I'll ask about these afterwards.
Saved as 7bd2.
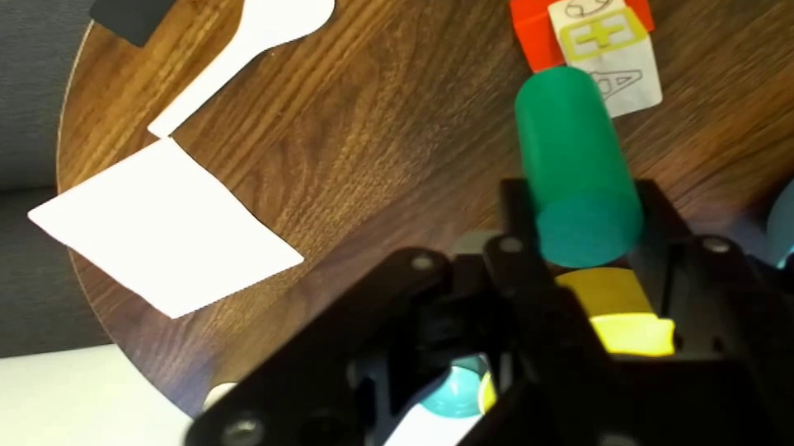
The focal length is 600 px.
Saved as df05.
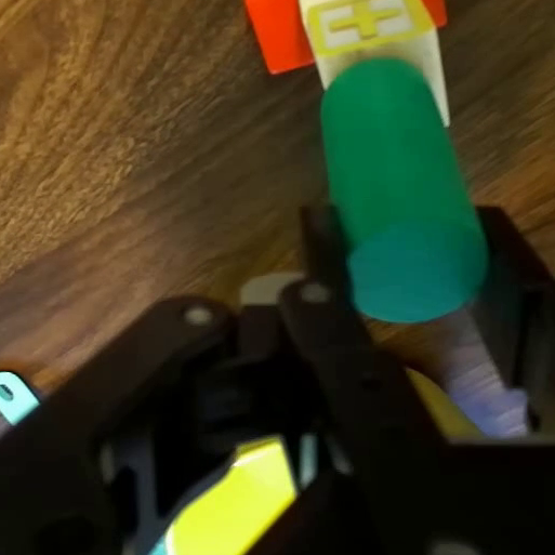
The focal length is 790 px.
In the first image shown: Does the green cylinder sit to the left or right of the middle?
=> right
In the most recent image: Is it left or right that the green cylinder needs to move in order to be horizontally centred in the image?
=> left
